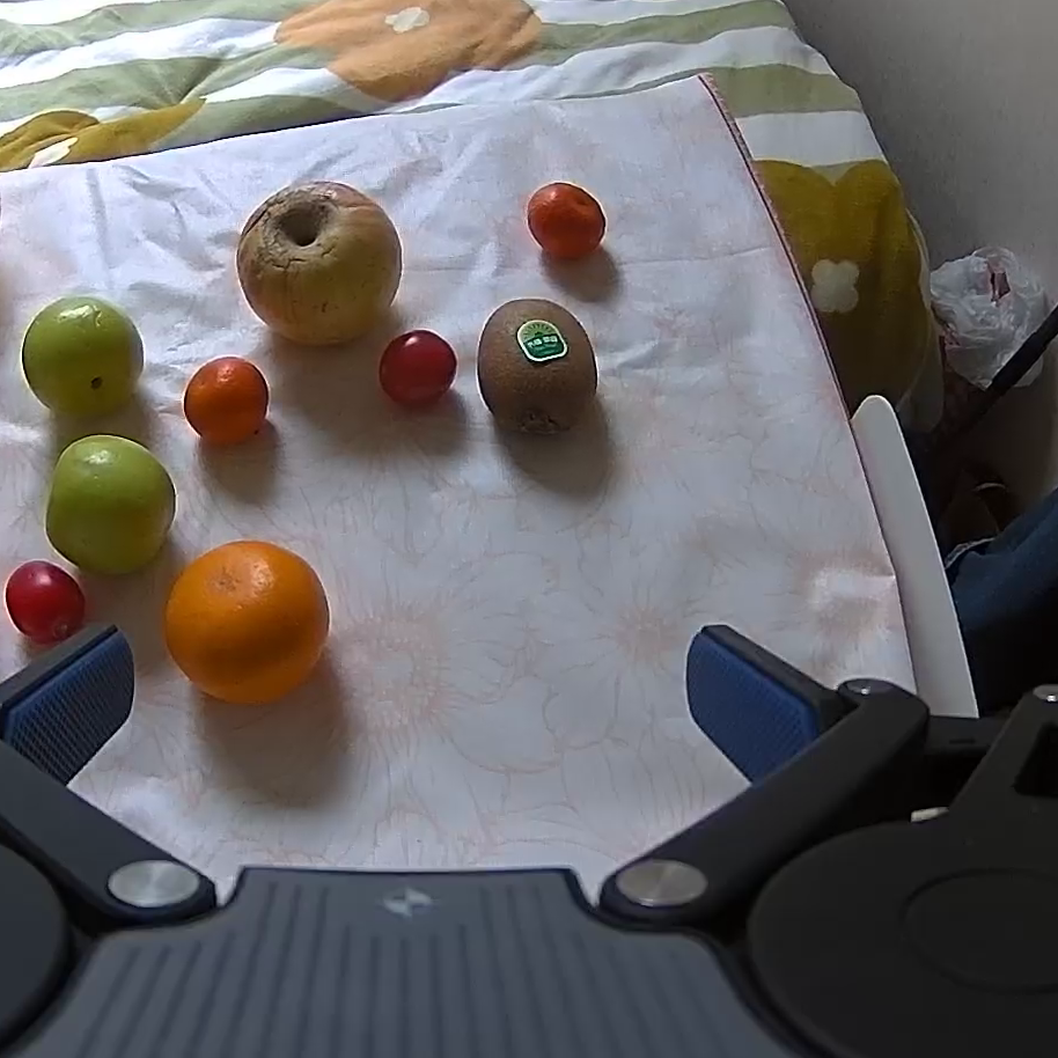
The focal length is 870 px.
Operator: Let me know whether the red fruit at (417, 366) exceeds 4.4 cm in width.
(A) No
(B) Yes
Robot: (A) No
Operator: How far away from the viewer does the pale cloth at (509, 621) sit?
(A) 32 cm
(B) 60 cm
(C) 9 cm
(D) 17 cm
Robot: (A) 32 cm
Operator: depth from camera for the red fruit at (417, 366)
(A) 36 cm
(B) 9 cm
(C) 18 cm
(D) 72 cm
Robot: (A) 36 cm
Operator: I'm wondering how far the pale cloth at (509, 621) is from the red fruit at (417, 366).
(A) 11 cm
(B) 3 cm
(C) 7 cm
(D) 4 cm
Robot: (A) 11 cm
